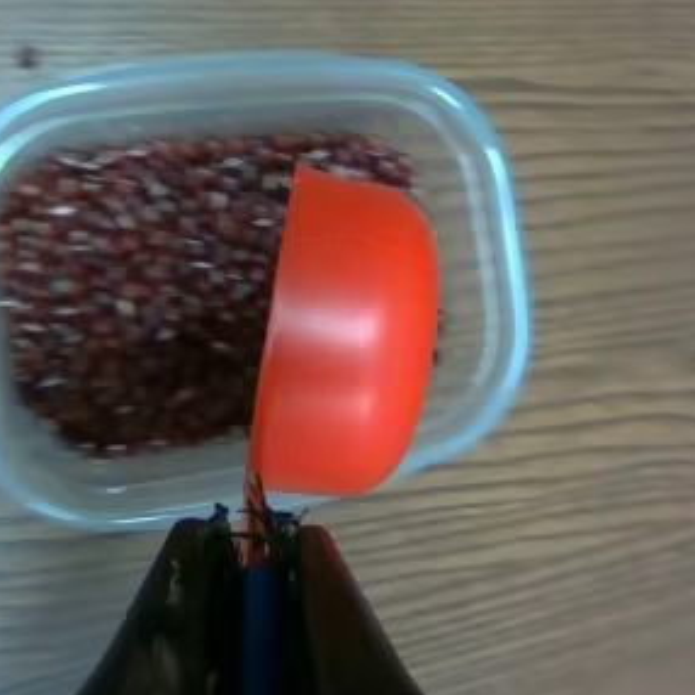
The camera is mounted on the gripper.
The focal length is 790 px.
Please estimate the real-world length of the orange scoop at (356, 300), taking its longest visible dimension. Use cm.

5.5 cm.

What's the distance between the bowl at (241, 93) and the orange scoop at (356, 300)? Use cm.

10.2 cm.

How wide is the orange scoop at (356, 300), so I know how far to open the claw? Use cm.

2.8 cm.

closest to cam between the bowl at (241, 93) and the orange scoop at (356, 300)?

The orange scoop.

